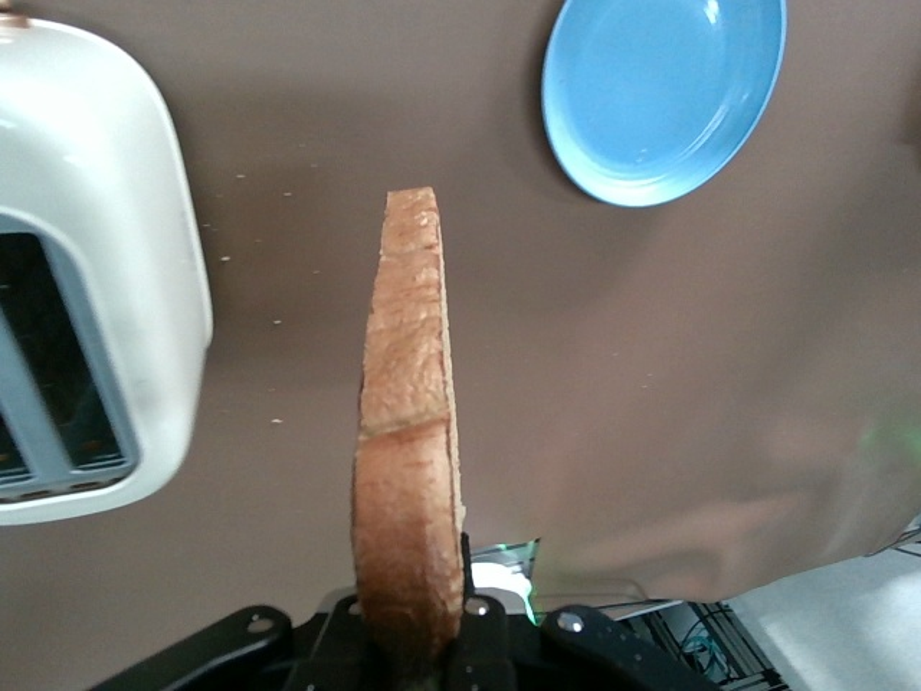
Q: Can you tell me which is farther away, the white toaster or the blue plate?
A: the blue plate
